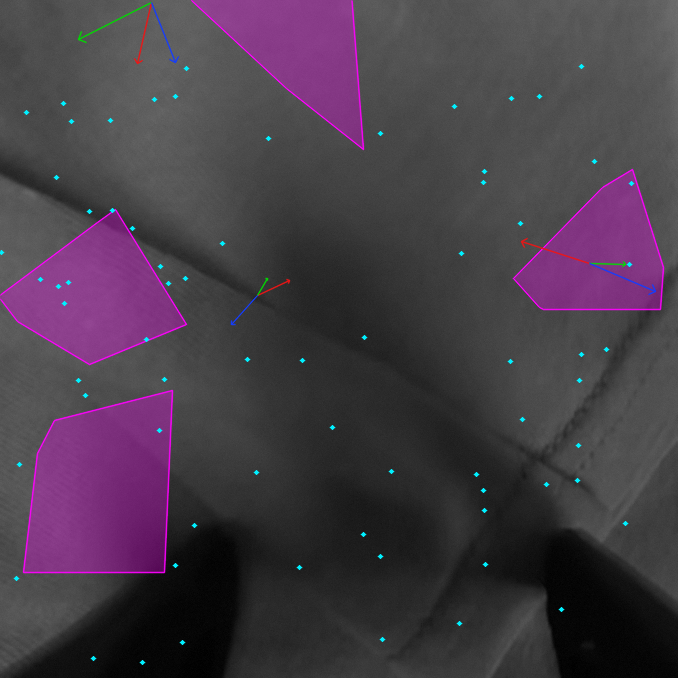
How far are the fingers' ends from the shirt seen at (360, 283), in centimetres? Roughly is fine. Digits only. 4
